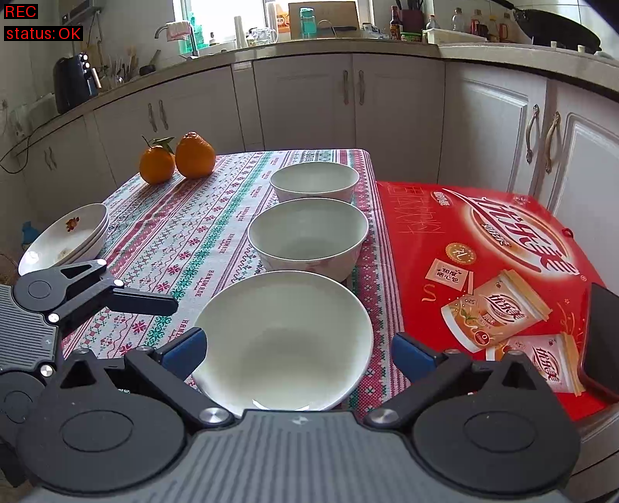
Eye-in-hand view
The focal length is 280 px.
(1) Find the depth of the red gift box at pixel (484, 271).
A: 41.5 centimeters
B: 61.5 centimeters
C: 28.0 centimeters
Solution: C
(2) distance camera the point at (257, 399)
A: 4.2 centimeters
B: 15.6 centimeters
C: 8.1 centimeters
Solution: B
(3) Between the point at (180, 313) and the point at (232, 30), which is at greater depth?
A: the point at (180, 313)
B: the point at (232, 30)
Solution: B
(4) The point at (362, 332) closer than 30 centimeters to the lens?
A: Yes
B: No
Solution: A
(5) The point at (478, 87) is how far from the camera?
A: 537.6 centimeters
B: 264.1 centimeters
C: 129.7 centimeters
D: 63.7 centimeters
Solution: D
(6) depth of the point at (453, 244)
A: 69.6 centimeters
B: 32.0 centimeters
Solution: B
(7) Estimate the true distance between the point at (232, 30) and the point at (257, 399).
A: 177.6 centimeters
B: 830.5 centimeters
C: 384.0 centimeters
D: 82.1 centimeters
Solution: A
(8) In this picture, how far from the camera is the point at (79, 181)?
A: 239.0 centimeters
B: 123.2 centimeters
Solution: B
